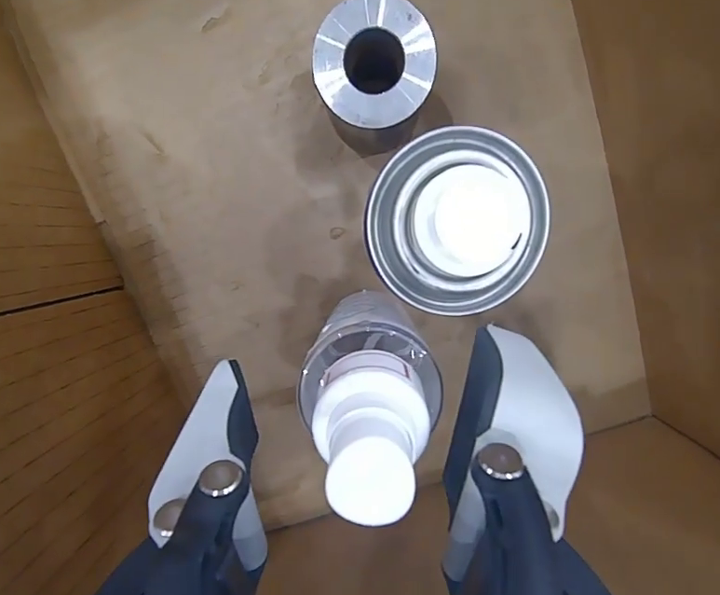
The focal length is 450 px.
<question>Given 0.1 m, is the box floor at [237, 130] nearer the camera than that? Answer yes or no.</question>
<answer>No.</answer>
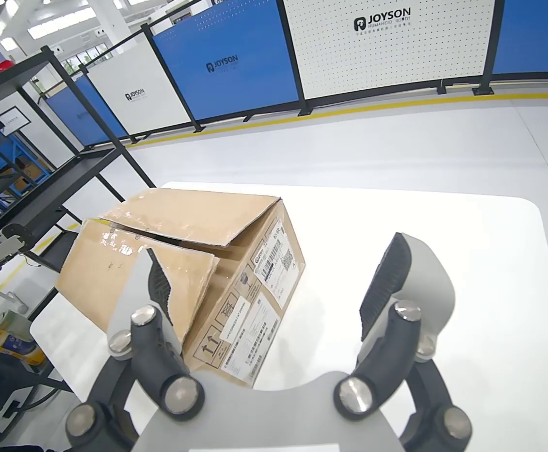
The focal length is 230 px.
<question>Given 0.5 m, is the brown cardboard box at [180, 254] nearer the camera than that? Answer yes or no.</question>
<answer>Yes.</answer>
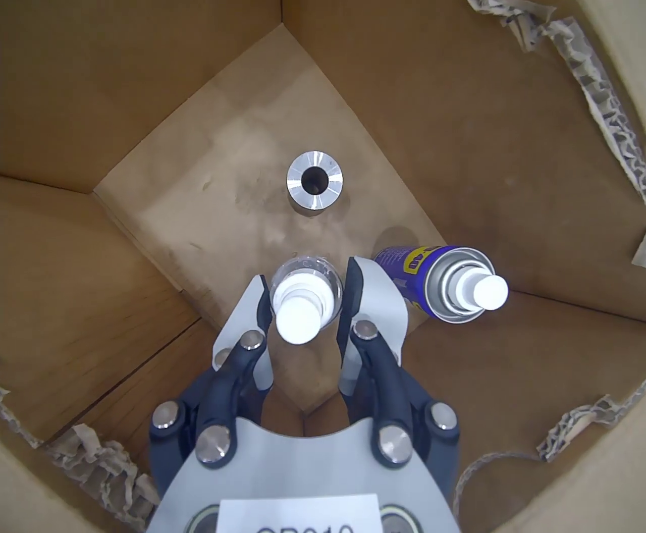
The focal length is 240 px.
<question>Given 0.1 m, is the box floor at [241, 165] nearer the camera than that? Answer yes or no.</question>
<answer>No.</answer>
